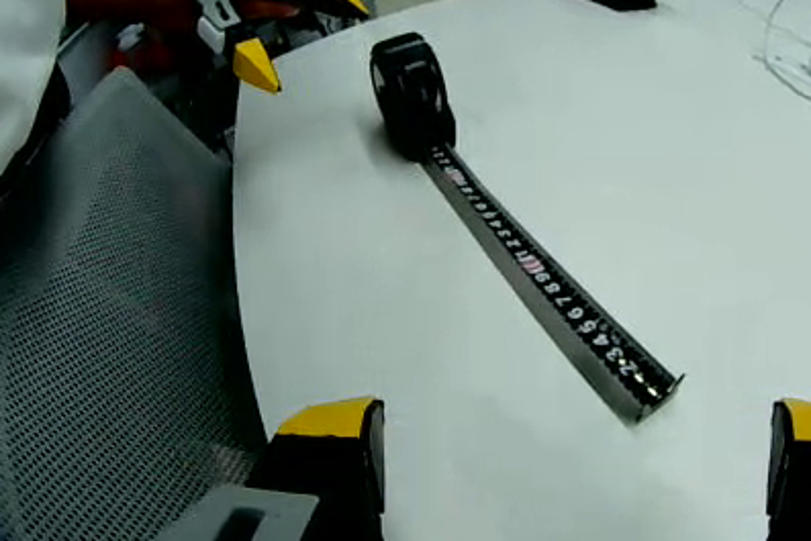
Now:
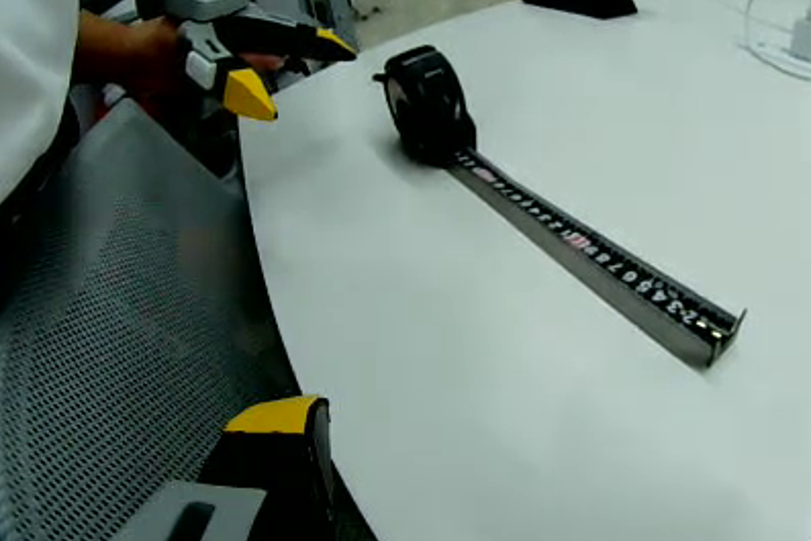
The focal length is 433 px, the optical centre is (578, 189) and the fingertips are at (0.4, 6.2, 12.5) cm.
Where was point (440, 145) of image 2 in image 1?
[417, 139]
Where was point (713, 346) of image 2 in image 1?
[644, 405]
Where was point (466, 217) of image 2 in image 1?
[431, 219]
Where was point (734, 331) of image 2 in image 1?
[670, 391]
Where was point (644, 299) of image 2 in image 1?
[584, 341]
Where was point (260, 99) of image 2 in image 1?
[262, 70]
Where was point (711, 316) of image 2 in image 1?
[649, 371]
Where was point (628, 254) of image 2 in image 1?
[579, 287]
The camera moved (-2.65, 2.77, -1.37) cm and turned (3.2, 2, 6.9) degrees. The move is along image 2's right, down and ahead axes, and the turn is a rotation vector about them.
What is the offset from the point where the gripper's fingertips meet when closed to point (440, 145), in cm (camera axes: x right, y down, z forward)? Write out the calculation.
Match in image 1: (417, 139)
Lens distortion: too large to triangulate
Depth by eye ≈ 31.5 cm
Right of the camera ≈ -10.5 cm
Down from the camera ≈ -3.3 cm
Offset = (right, down, depth) - fingertips = (-10.5, -3.3, 31.5) - (0.4, 6.2, 12.5) = (-10.9, -9.5, 19.0) cm
Is that point where the fingertips would close? no
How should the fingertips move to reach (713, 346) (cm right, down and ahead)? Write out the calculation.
Match in image 1: (644, 405)
Lens distortion: too large to triangulate
Depth by eye ≈ 17.8 cm
Right of the camera ≈ 6.0 cm
Down from the camera ≈ 7.0 cm
Offset = (right, down, depth) - fingertips = (6.0, 7.0, 17.8) - (0.4, 6.2, 12.5) = (5.6, 0.8, 5.3) cm
Is that point where the fingertips would close? no
